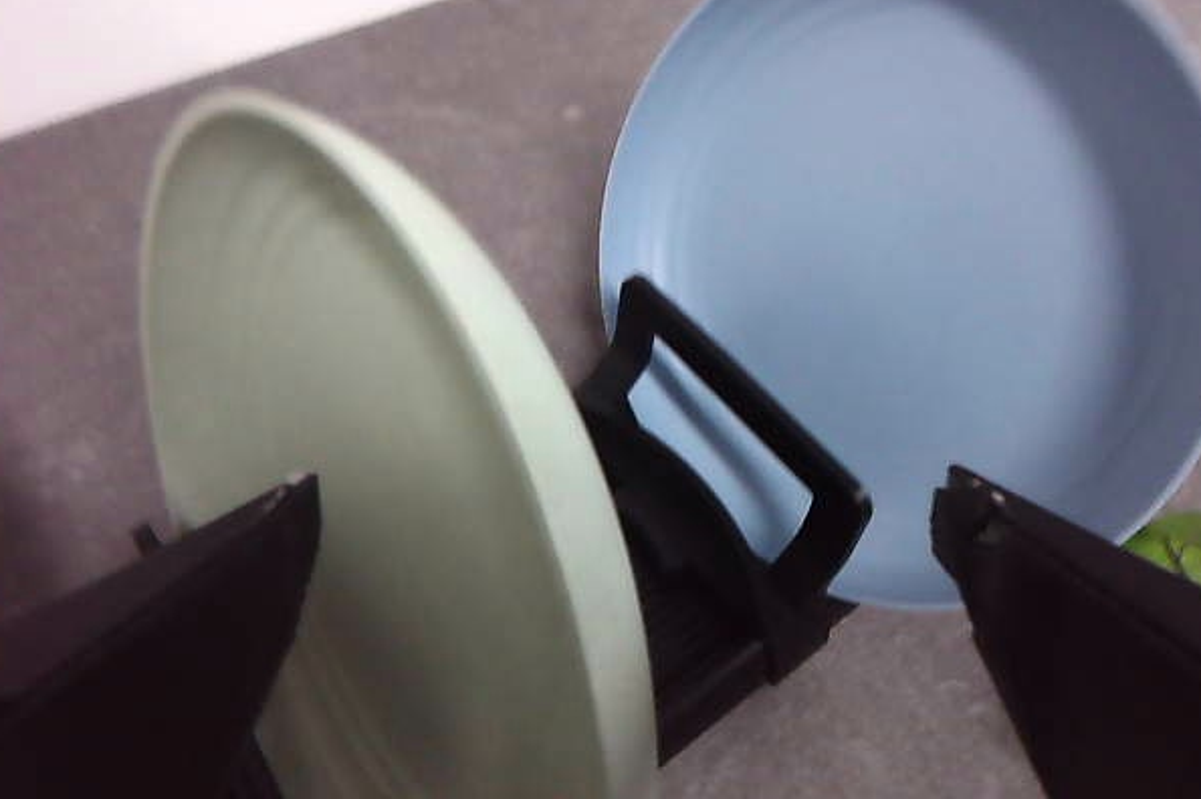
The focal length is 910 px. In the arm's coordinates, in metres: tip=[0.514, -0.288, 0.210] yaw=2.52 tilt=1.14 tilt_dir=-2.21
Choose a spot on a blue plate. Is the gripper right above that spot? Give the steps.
Blue plate: pixel (941, 235)
Going straight down, the gripper lands at: (637, 578)
Offset right in the image: about 0.092 m
Offset up in the image: about 0.143 m
Image right, in the arm's axes = (cos(yaw), sin(yaw)) = (cos(2.52), sin(2.52)) = (-0.813, 0.582)
Image up, in the arm's axes = (-sin(yaw), cos(yaw)) = (-0.582, -0.813)
Move = offset right * image right + offset up * image up = 0.092 * (-0.813, 0.582) + 0.143 * (-0.582, -0.813) = (-0.158, -0.063) m
Goal = tip + move = (0.514, -0.288) + (-0.158, -0.063) = (0.356, -0.351) m
Distance to move = sqrt((-0.158)^2 + (-0.063)^2) = 0.170 m
Lined up (within 0.02 m)? 0.170 >= 0.02, so no
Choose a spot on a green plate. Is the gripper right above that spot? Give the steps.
Green plate: pixel (366, 446)
Going straight down, the gripper lands at: (637, 578)
Offset right in the image: about -0.056 m
Offset up in the image: about 0.050 m
Image right, in the arm's axes = (cos(yaw), sin(yaw)) = (cos(2.52), sin(2.52)) = (-0.813, 0.582)
Image up, in the arm's axes = (-sin(yaw), cos(yaw)) = (-0.582, -0.813)
Move = offset right * image right + offset up * image up = -0.056 * (-0.813, 0.582) + 0.050 * (-0.582, -0.813) = (0.016, -0.073) m
Goal = tip + move = (0.514, -0.288) + (0.016, -0.073) = (0.530, -0.361) m
Distance to move = sqrt(0.016^2 + (-0.073)^2) = 0.075 m
Lined up (within 0.02 m)? 0.075 >= 0.02, so no
